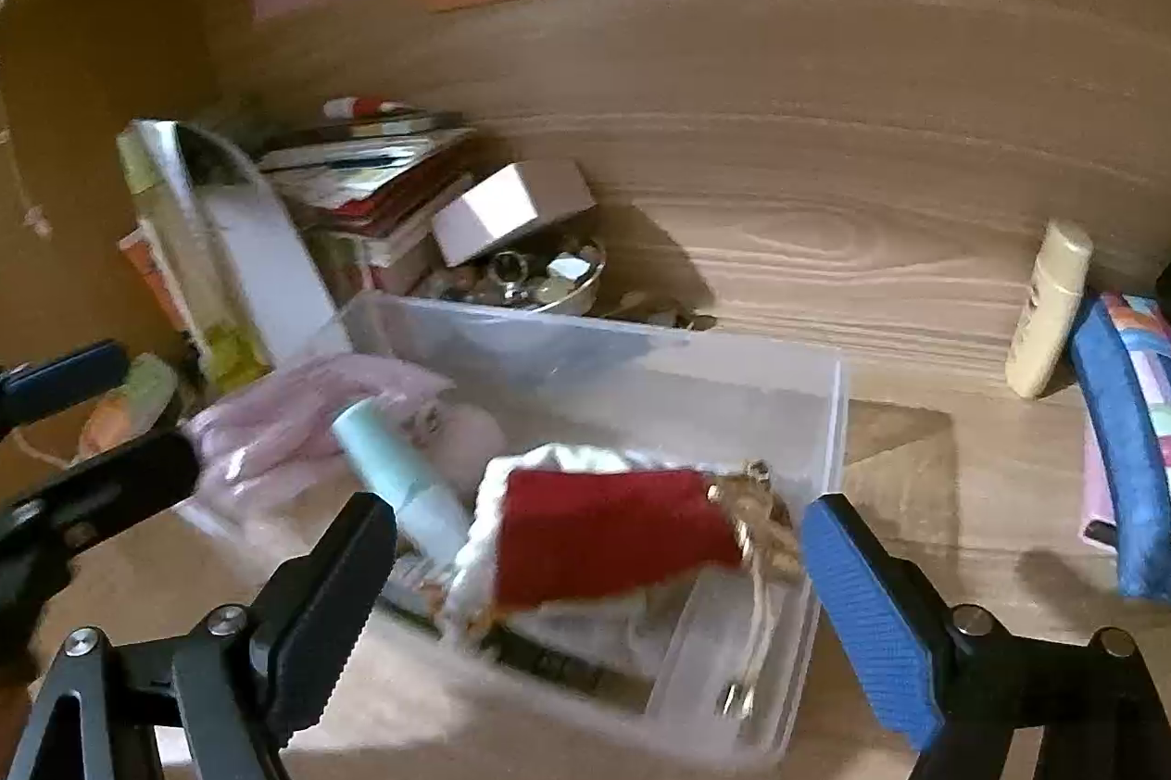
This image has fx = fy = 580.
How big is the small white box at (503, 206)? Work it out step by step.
True size ≈ 9.6 cm
Edge pixels: (434, 236), (580, 174)
Apparent size = √((580 − 434)² + (236 − 174)²) = 159 px
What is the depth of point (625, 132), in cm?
32.5
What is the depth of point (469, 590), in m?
0.175
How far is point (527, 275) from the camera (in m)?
0.325
